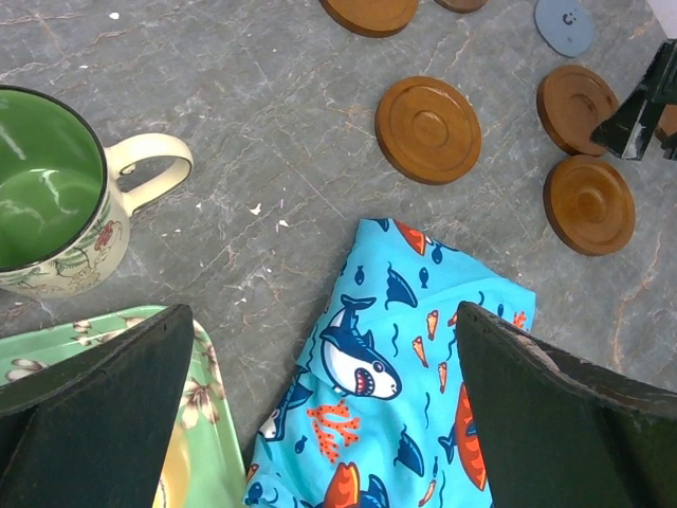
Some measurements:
Tapping the green-lined mug on its left edge sends it which way, away from the centre or toward the centre of the image?
a. toward the centre b. away from the centre
Answer: a
Turn this picture through a half turn: is the green-lined mug then on the right or left of it?
a. left b. right
Answer: b
